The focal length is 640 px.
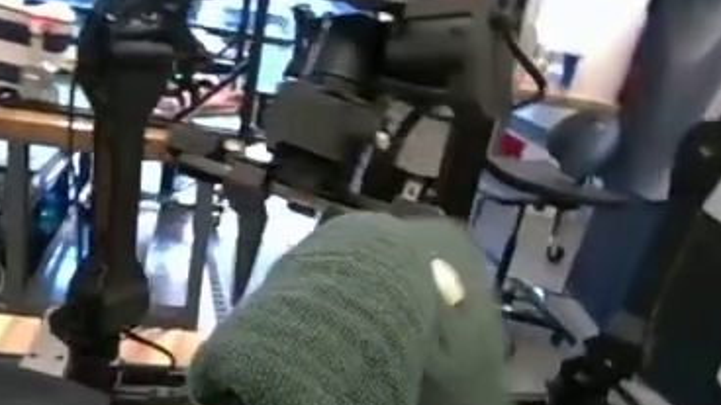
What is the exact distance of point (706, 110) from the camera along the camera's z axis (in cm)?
241.8

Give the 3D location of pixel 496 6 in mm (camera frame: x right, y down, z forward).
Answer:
(85, -124, 431)

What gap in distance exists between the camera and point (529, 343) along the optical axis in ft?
9.514

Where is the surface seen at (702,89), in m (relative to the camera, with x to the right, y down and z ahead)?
(1.212, -0.399, 2.456)

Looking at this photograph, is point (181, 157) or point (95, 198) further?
point (95, 198)

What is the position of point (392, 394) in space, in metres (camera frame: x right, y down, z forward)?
(0.004, 0.024, 0.077)

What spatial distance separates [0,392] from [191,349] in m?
0.299

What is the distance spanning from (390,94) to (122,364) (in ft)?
1.520

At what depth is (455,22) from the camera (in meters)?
0.420

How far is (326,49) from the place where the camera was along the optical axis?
17.20 inches

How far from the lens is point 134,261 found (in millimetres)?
648

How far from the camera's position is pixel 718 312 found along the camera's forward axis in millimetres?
2484

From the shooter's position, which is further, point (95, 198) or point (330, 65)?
point (95, 198)

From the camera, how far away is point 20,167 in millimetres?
1829

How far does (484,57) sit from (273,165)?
15.0 cm

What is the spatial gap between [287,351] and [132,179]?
1.891ft

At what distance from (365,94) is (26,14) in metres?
1.722

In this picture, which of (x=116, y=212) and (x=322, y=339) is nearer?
(x=322, y=339)

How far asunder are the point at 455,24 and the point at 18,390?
0.470 m

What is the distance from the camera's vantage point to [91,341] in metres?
0.643

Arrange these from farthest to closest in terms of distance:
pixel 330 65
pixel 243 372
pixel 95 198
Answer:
pixel 95 198 → pixel 330 65 → pixel 243 372

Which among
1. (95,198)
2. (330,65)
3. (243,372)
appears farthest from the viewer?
(95,198)

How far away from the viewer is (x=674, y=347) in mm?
2673
